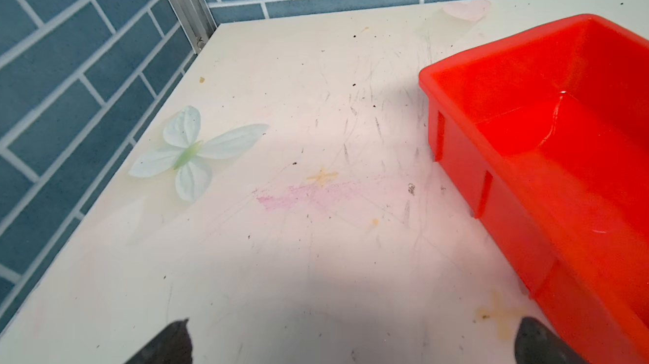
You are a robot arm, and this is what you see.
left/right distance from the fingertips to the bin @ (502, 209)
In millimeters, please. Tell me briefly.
Close to 79 mm to the right.
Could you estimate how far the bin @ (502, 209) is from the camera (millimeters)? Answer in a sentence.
It's roughly 169 mm from the lens.
